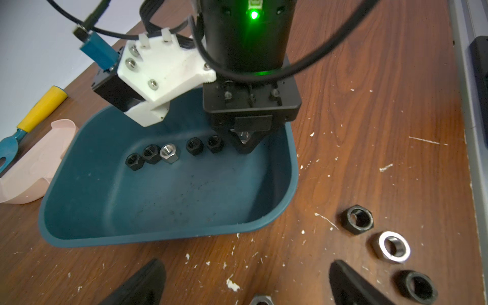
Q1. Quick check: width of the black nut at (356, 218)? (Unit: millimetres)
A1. 28 mm

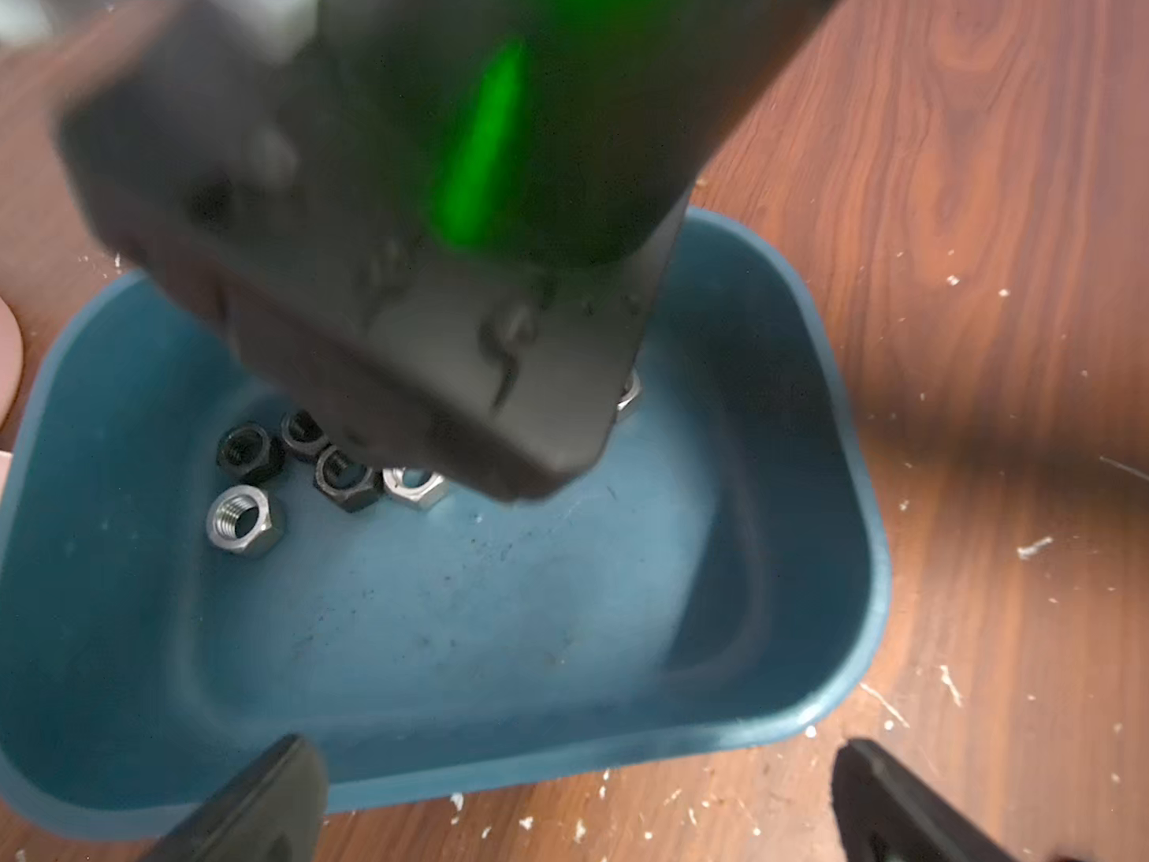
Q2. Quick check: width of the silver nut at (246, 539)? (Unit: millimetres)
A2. 29 mm

